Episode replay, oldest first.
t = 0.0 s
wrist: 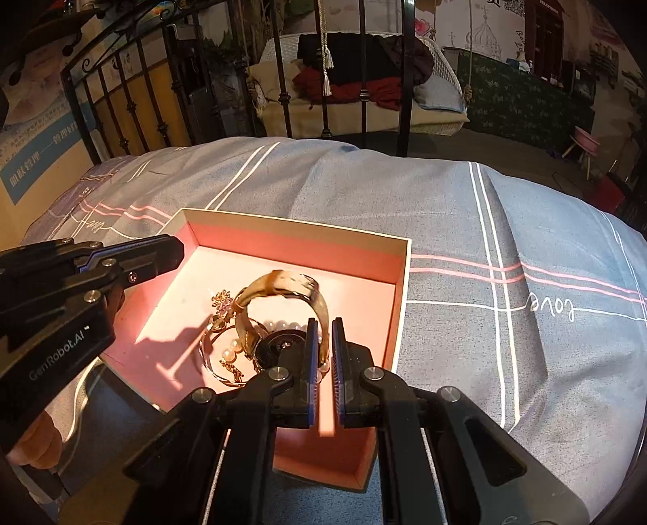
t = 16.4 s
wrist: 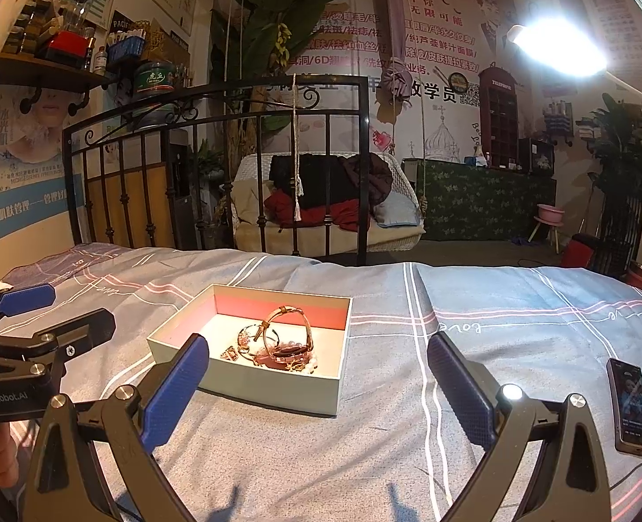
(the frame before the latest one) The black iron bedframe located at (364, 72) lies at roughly 52.1 cm from the camera.
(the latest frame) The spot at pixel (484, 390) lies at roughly 6.5 cm from the camera.
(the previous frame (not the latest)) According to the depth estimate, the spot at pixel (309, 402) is 6.8 cm from the camera.
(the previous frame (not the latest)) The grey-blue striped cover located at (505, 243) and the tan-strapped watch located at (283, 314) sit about 22.3 cm from each other.
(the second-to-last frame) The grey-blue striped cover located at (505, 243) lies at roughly 20.2 cm from the camera.
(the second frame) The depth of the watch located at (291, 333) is 34.7 cm.
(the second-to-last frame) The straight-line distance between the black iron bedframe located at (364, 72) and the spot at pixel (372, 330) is 66.2 cm.
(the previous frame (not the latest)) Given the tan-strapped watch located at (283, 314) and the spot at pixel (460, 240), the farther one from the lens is the spot at pixel (460, 240).
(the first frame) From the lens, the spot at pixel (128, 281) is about 8.4 cm away.
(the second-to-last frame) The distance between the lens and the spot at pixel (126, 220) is 26.5 cm.
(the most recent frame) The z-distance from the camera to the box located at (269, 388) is 21.8 cm.
